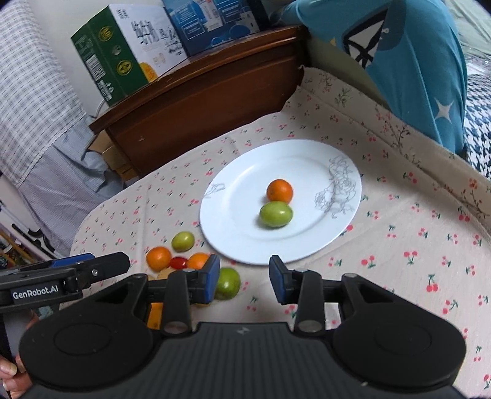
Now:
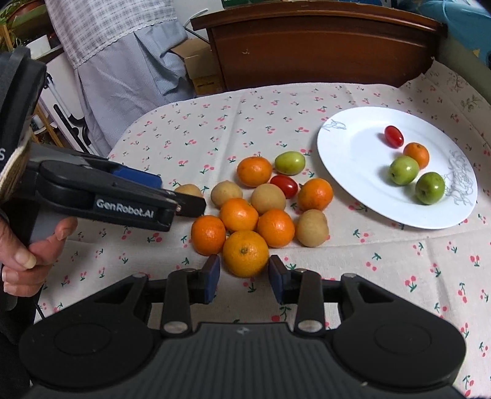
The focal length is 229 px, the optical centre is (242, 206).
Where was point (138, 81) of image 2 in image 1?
[71, 187]
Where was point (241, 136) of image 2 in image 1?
[151, 225]
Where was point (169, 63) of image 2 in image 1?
[91, 162]
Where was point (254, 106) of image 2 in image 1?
[158, 189]
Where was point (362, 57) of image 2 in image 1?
[237, 99]
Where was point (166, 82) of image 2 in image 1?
[94, 179]
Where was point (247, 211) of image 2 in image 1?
hidden
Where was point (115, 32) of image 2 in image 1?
[38, 149]
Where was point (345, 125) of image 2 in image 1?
[224, 185]
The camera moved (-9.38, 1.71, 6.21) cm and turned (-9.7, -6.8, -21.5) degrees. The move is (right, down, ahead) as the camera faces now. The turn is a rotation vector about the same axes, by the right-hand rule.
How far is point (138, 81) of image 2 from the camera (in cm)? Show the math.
In image 1: (71, 187)
Lens distortion: too large to triangulate
Depth ≈ 52.1 cm
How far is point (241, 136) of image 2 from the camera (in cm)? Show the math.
In image 1: (151, 225)
Lens distortion: too large to triangulate
Depth ≈ 29.1 cm
